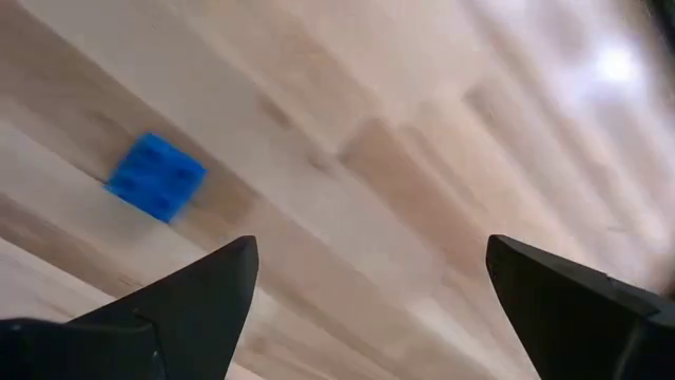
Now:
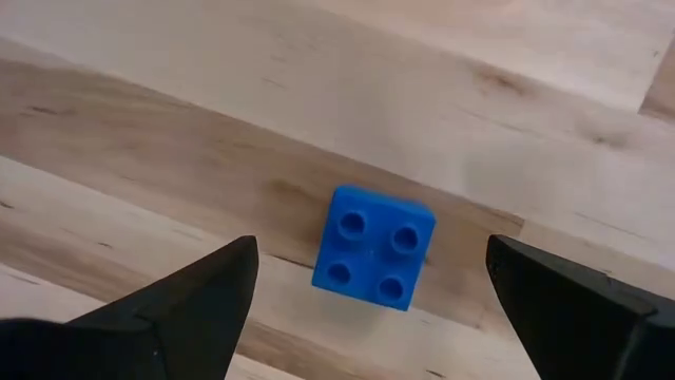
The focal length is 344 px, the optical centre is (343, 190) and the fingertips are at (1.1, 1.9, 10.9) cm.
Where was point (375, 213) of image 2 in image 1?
[169, 156]
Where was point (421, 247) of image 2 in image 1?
[193, 186]
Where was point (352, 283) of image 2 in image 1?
[136, 195]
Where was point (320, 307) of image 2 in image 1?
[101, 211]
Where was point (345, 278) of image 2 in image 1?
[131, 191]
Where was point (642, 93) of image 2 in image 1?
[340, 148]
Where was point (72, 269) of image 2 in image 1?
out of view
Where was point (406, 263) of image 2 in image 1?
[180, 193]
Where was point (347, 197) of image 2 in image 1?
[152, 142]
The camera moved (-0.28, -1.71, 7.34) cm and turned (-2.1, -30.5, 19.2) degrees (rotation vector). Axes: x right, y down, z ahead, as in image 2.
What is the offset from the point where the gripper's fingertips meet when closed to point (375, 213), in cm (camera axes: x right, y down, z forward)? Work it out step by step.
In image 1: (169, 156)
Lens distortion: small
Corrected for the turn = (169, 156) rotated by (2.1, 30.5, -19.2) degrees = (359, 172)
Parallax in y = 172 − 213 = -41 px
Pixels from centre = 172 − 190 = -18 px
Depth = (focal length × move down − pixels from centre × move ahead) ÷ parallax = (344 × (-1.71) − (-18) × 7.34) ÷ (-41) = (-588.24 − (-132.12)) ÷ (-41) = -456.12 ÷ (-41) = 11.1 cm
Right of the camera = (x − centre x) × depth ÷ focal length = (375 − 343) × 11.1 ÷ 344 = 1.0 cm
Down from the camera = (y − centre y) × depth ÷ focal length = (213 − 190) × 11.1 ÷ 344 = 0.7 cm
Offset = (right, down, depth) − fingertips = (1.0, 0.7, 11.1) − (1.1, 1.9, 10.9) = (-0.1, -1.2, 0.2) cm
Would closing now pinch that exact spot? maybe
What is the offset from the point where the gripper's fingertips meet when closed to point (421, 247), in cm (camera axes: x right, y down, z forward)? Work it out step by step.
In image 1: (193, 186)
Lens distortion: small
Corrected for the turn = (193, 186) rotated by (2.1, 30.5, -19.2) degrees = (386, 190)
Parallax in y = 190 − 247 = -57 px
Pixels from centre = 190 − 190 = 0 px
Depth = (focal length × move down − pixels from centre × move ahead) ÷ parallax = (344 × (-1.71) − 0 × 7.34) ÷ (-57) = (-588.24 − 0) ÷ (-57) = -588.24 ÷ (-57) = 10.3 cm
Right of the camera = (x − centre x) × depth ÷ focal length = (421 − 343) × 10.3 ÷ 344 = 2.3 cm
Down from the camera = (y − centre y) × depth ÷ focal length = (247 − 190) × 10.3 ÷ 344 = 1.7 cm
Offset = (right, down, depth) − fingertips = (2.3, 1.7, 10.3) − (1.1, 1.9, 10.9) = (1.2, -0.2, -0.6) cm
Would closing now pinch that exact spot? yes
